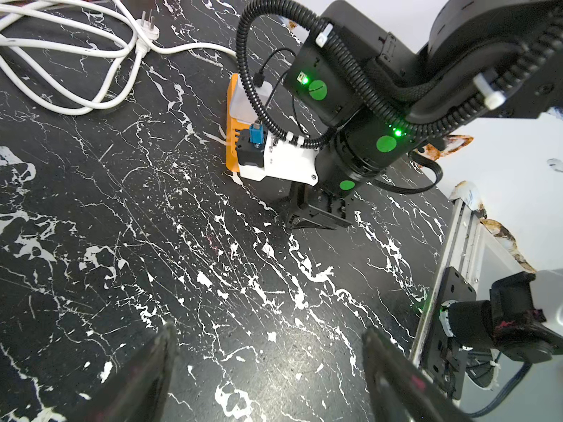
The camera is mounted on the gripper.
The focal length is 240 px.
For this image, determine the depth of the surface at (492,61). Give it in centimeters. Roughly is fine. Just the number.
14
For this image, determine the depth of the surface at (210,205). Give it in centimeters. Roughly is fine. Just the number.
31
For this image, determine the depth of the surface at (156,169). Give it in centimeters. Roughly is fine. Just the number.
30
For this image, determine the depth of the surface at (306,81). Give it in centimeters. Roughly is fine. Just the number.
19
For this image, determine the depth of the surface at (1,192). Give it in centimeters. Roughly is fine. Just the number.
22
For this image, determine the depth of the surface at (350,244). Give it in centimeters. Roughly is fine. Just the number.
39
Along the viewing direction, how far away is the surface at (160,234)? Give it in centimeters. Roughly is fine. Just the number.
27
